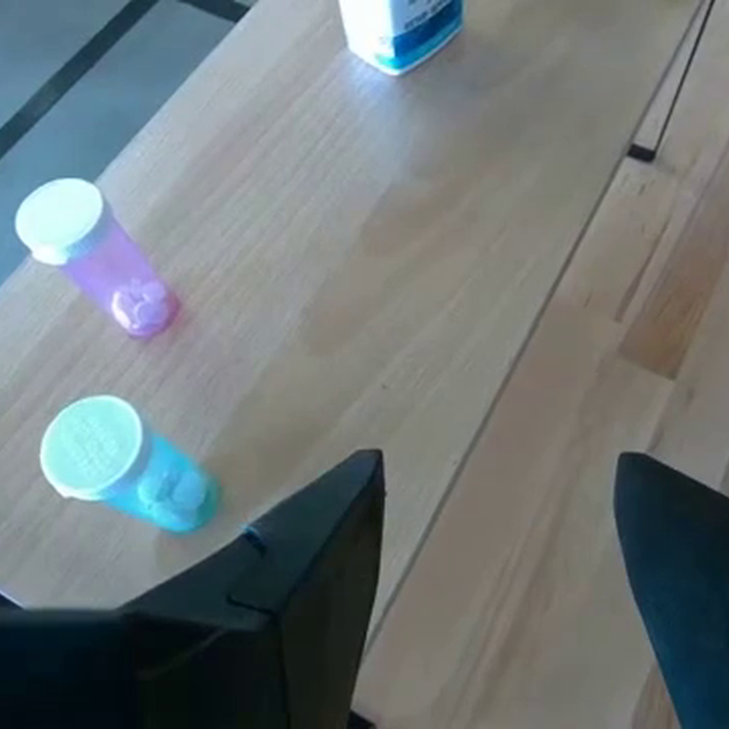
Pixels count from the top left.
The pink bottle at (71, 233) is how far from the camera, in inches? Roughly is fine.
8 in
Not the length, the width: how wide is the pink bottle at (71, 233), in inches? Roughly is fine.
1 in
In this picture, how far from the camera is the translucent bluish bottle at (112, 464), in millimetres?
162 mm
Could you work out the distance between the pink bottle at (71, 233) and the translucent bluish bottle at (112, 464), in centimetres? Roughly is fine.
8 cm
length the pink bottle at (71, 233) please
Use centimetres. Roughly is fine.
6 cm
